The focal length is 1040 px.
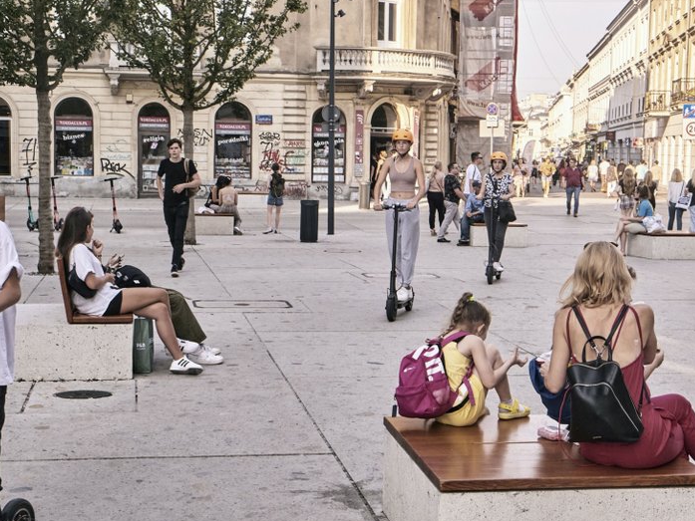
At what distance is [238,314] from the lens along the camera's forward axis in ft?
33.7

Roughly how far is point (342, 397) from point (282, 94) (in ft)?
104

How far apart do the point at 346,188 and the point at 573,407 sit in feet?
113

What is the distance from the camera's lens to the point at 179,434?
5811 mm

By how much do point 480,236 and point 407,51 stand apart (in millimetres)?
19392

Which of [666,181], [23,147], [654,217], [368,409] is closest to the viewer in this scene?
[368,409]

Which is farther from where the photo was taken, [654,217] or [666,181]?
[666,181]

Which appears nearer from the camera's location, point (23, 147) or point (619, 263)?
point (619, 263)

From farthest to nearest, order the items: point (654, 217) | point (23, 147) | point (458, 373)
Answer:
point (23, 147) > point (654, 217) > point (458, 373)

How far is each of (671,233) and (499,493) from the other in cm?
1490

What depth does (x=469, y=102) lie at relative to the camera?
52.5 meters

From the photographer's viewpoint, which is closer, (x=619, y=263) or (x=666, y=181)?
(x=619, y=263)

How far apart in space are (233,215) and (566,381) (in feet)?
57.0

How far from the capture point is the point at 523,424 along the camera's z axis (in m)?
4.74

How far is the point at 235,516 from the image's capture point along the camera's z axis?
451 cm

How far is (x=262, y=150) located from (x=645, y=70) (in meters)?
41.4

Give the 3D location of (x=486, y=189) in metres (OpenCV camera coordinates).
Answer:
(1.90, -0.97, 14.37)

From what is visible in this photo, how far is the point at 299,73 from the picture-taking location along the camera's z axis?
37.7 meters

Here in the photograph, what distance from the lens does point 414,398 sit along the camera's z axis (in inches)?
178

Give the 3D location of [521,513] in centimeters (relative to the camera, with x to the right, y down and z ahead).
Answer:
(64, 93, 386)

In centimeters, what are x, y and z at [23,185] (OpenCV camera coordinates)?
(-1117, -258, 3562)

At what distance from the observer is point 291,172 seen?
3806 cm

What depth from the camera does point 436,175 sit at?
2232 centimetres
